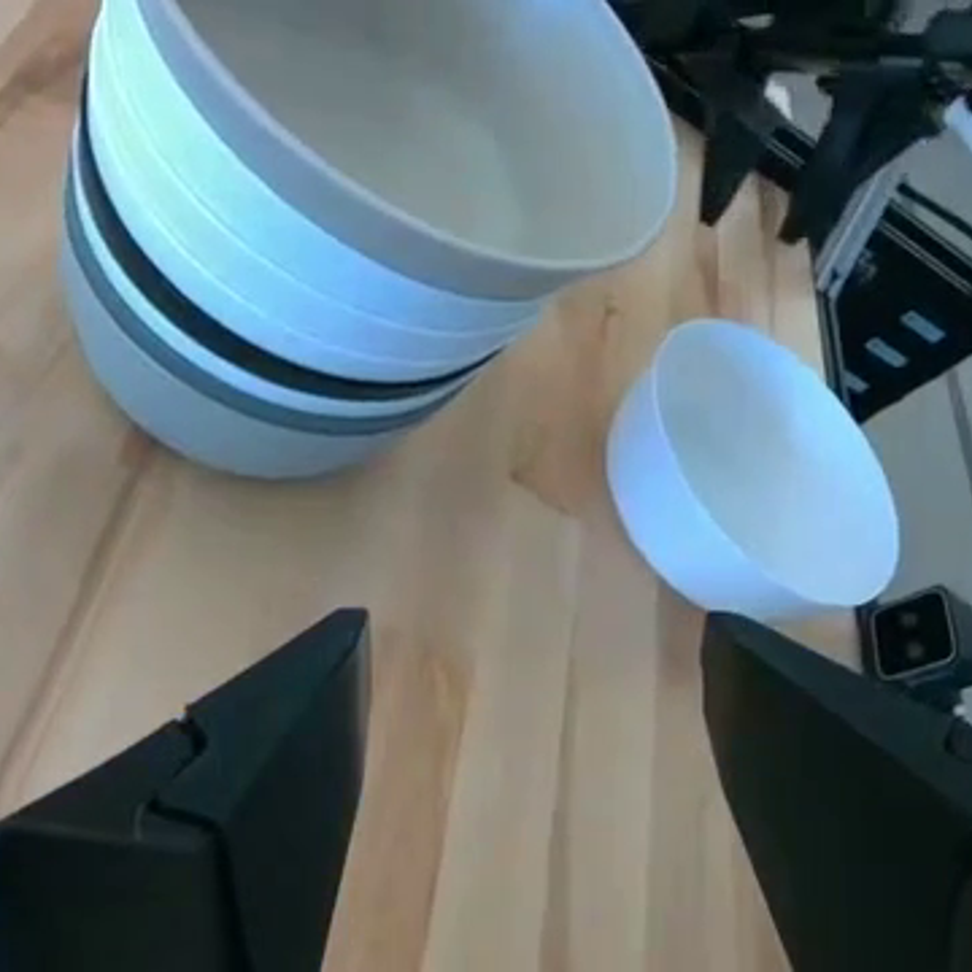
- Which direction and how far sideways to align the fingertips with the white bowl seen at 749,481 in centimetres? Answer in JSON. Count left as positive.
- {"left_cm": -14.6}
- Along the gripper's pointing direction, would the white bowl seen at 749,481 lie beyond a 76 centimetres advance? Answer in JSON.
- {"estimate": false}
